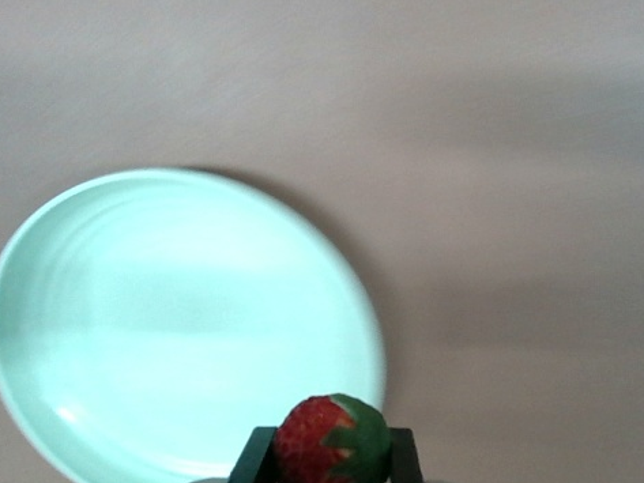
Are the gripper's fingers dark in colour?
Yes, the gripper's fingers are black.
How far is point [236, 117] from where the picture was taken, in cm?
About 25.4cm.
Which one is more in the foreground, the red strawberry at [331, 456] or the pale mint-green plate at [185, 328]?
The red strawberry.
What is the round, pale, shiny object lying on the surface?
A plate
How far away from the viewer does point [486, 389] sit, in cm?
About 27.4cm.
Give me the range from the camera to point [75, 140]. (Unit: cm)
About 26.8cm.
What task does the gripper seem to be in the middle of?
Moving a strawberry
